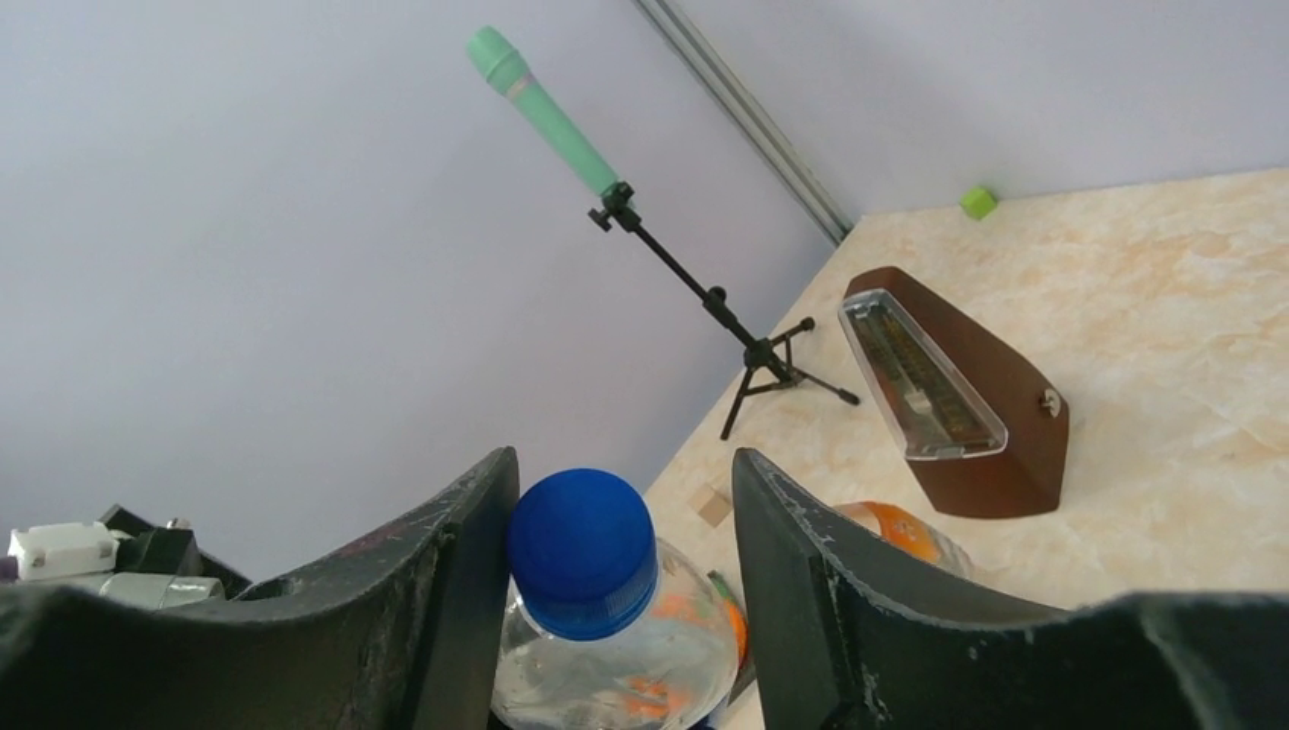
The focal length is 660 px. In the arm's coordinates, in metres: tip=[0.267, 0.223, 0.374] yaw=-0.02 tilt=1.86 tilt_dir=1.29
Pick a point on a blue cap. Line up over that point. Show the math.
Blue cap: at (579, 539)
Going straight down, the gripper lands: below the picture
Gap right in the picture ≈ -0.006 m
Gap up in the picture ≈ -0.025 m (measured parallel to the ground, though from here the point appears above the landing spot)
Picture right, in the arm's axes = (cos(yaw), sin(yaw)) = (cos(-0.02), sin(-0.02)) = (1.000, -0.020)
Picture up, in the arm's axes = (-sin(yaw), cos(yaw)) = (0.020, 1.000)
Move = gap right × picture right + gap up × picture up = -0.006 × (1.000, -0.020) + (-0.025) × (0.020, 1.000) = (-0.007, -0.025) m
Goal = tip + move = (0.267, 0.223) + (-0.007, -0.025) = (0.260, 0.198) m
Distance to move = √((-0.007)² + (-0.025)²) = 0.026 m
Lined up before moving (within 0.02 m)? 0.026 ≥ 0.02, so no
